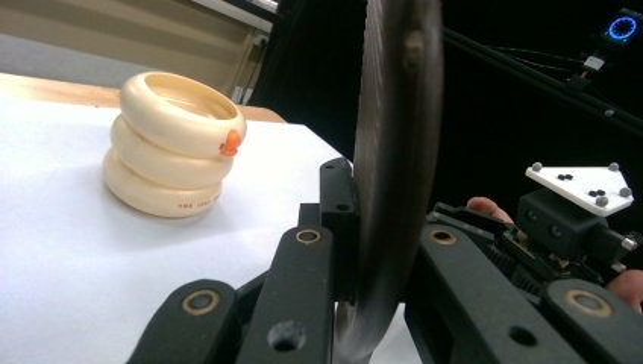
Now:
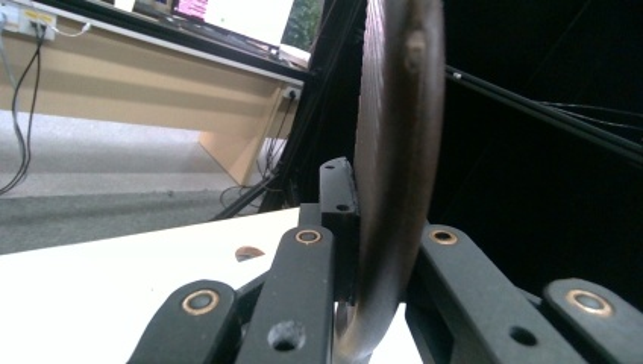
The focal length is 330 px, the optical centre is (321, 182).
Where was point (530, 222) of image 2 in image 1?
[471, 158]
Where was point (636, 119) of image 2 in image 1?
[564, 62]
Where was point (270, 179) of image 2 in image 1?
hidden
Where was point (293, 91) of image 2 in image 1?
[264, 39]
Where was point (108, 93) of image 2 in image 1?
[70, 18]
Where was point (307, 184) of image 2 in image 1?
hidden
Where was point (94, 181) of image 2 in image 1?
hidden
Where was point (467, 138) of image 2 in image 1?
hidden
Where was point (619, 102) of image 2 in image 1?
[552, 46]
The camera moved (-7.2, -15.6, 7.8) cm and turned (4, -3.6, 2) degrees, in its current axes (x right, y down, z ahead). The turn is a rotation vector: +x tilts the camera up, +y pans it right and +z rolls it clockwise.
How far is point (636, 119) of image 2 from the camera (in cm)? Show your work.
Same point in image 1: (564, 62)
Lens distortion: small
Without the rotation = (564, 62) rotated by (-4, 3.6, -2) degrees = (587, 73)
Parallax in x = 587 - 636 = -49 px
Pixels from centre = 587 - 321 = 266 px
Depth = (focal length · move right - pixels from centre · move ahead) / parallax = (330 · (-7.2) - 266 · 7.8) / (-49) = (-2376 - 2074.8) / (-49) = -4450.8 / (-49) = 90.8 cm
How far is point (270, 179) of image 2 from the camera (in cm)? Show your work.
Same point in image 1: hidden, so can't triangulate
Depth ≈ 157.8 cm
